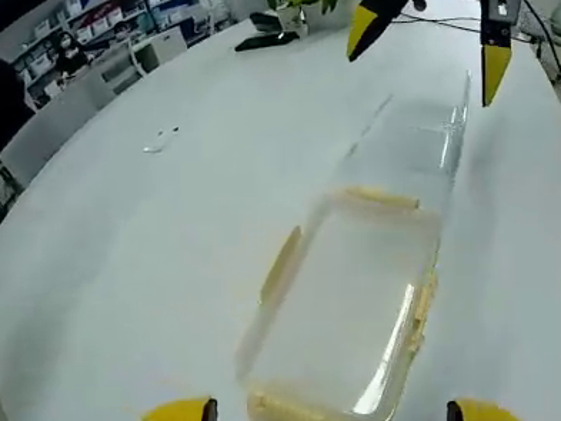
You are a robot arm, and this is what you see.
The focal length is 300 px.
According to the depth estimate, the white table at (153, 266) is 278 mm from the camera.
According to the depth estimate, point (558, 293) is 150 mm from the camera.
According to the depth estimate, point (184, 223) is 306 mm from the camera.
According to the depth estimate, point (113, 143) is 563 mm from the camera.
